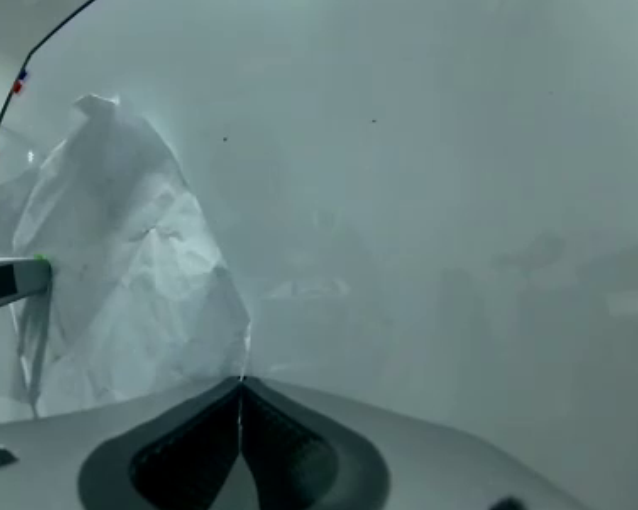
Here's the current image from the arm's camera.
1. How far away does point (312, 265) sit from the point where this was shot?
0.110 m
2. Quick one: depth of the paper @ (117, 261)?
0.114 m
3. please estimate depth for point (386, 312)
0.105 m
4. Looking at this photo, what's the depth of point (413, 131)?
0.120 m
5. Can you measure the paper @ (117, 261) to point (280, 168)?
0.106 m
